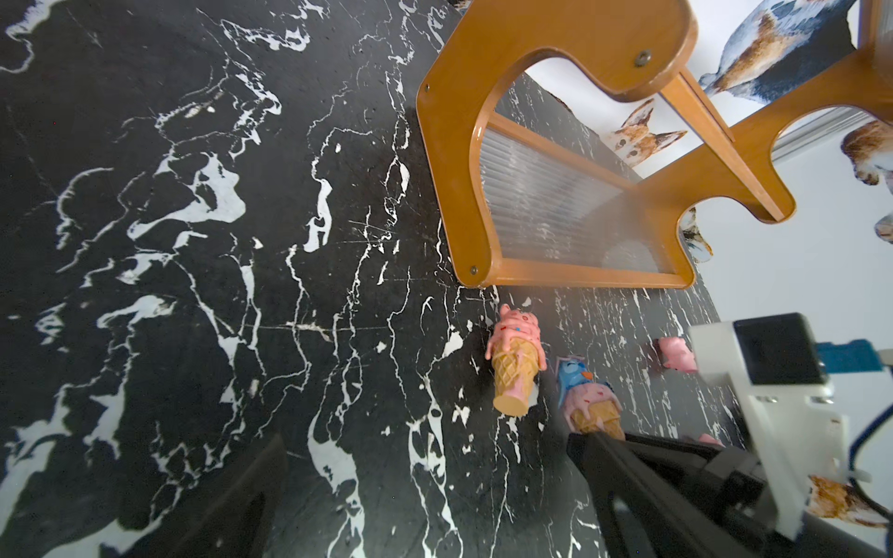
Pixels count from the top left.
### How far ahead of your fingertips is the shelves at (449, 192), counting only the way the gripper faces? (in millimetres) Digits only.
189

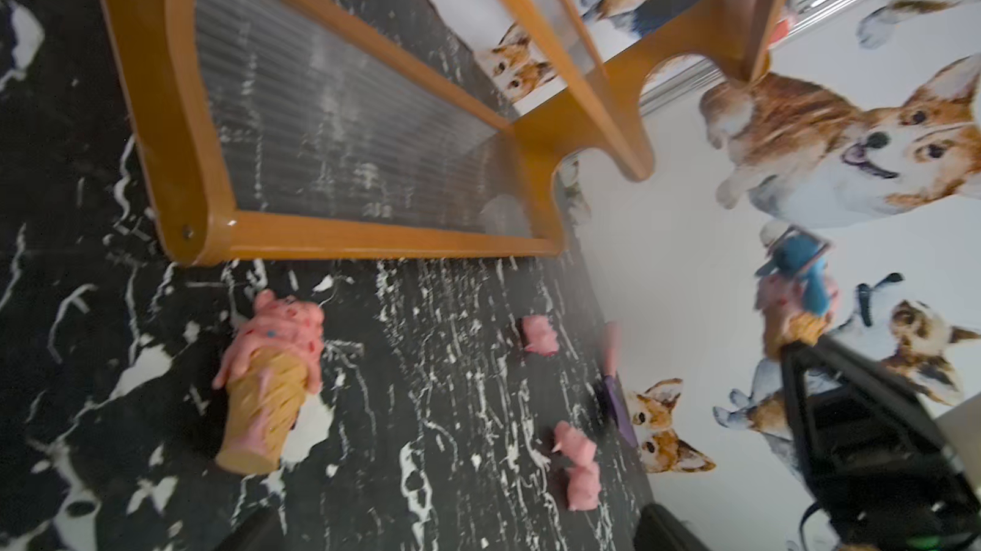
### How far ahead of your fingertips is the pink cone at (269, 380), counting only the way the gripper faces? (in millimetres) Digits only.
66

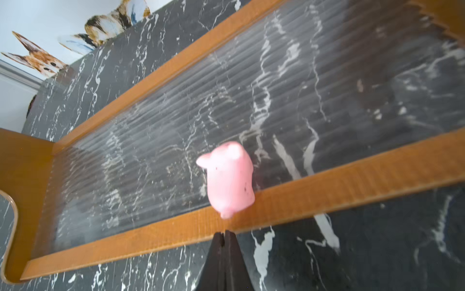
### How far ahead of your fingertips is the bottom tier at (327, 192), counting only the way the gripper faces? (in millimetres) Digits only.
10

